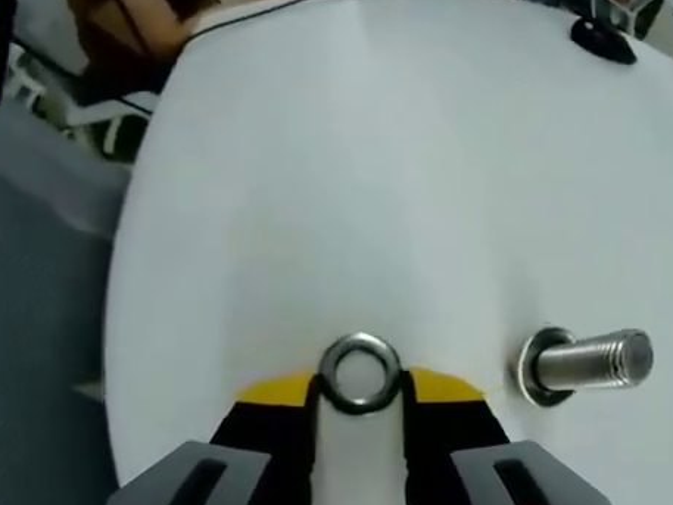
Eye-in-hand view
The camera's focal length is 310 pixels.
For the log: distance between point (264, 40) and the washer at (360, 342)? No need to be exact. Approx. 254 mm
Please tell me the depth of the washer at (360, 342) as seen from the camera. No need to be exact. Approx. 127 mm
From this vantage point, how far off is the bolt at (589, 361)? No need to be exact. Approx. 73 mm
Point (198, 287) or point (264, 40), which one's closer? Point (198, 287)
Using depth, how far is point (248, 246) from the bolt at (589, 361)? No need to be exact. Approx. 156 mm
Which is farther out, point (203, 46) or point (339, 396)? Point (203, 46)
